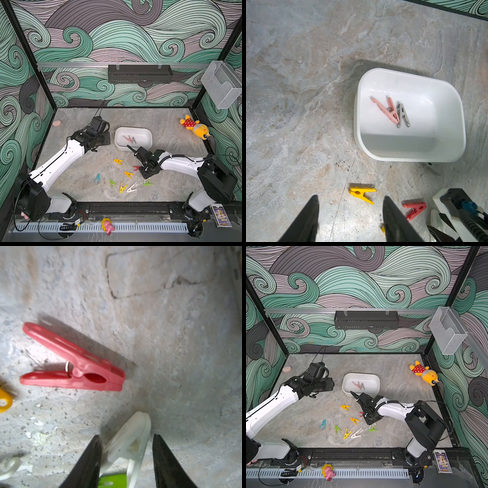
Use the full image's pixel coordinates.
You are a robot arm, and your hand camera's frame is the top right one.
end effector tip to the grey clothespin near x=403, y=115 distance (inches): 10.9
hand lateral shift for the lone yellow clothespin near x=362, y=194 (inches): right by 0.9
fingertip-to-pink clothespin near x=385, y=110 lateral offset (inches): right by 3.1
